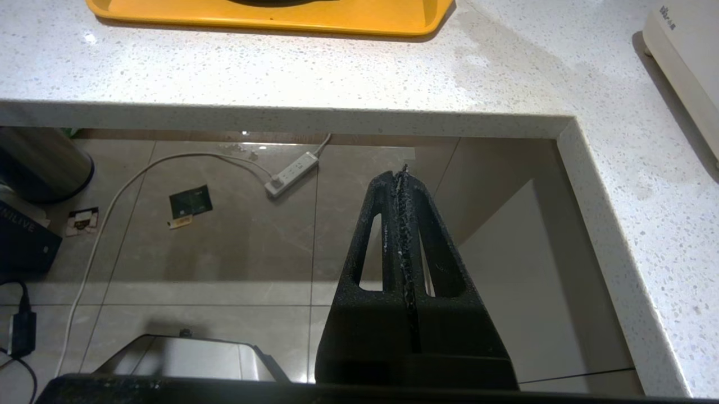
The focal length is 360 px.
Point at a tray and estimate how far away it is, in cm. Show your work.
Location: (378, 17)
Opposite edges: (107, 18), (442, 18)
Apparent size = 442 - 107 = 335 px
Physical size ≈ 35.7 cm
Distance = focal length · physical size / apparent size = 360 · 35.7 / 335 = 38.4 cm
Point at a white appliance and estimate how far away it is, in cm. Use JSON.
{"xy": [682, 21], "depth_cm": 36.0}
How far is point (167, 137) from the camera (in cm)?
135.9
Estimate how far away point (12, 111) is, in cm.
34.0
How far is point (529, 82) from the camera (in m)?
0.383
